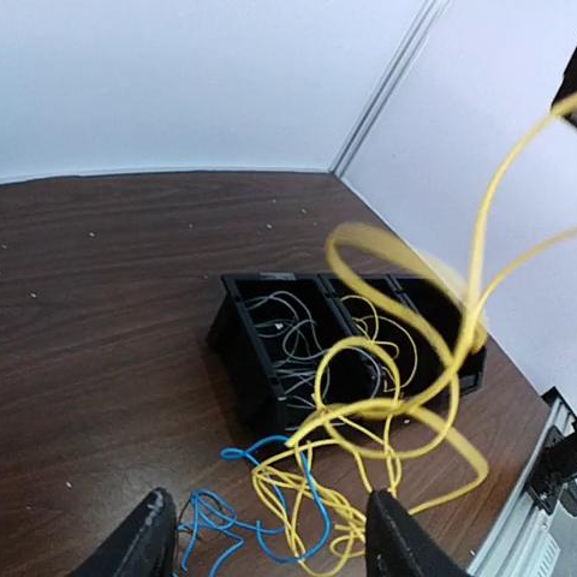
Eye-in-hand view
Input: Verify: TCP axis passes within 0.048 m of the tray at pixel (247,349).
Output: No.
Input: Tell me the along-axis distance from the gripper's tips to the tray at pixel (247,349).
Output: 0.258 m or so.
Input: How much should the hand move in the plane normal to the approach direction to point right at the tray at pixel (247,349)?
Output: The gripper should go 0.021 m left and 0.108 m down.
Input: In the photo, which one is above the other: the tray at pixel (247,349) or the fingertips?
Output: The tray at pixel (247,349) appears above the fingertips in the photo.
